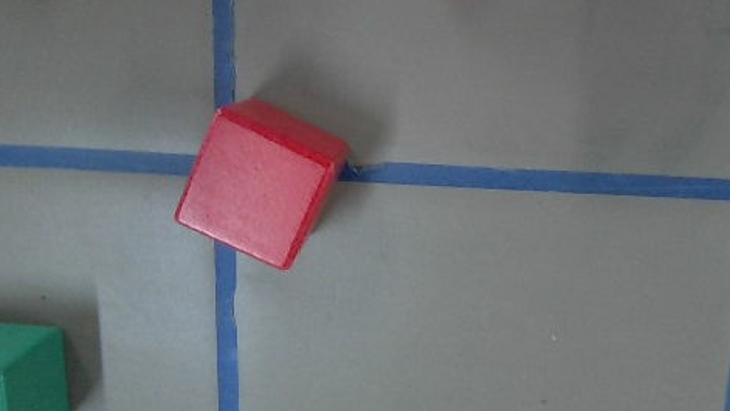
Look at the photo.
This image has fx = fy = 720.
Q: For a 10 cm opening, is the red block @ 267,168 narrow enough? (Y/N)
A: Y
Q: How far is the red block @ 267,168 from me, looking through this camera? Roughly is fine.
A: Its depth is about 28 cm.
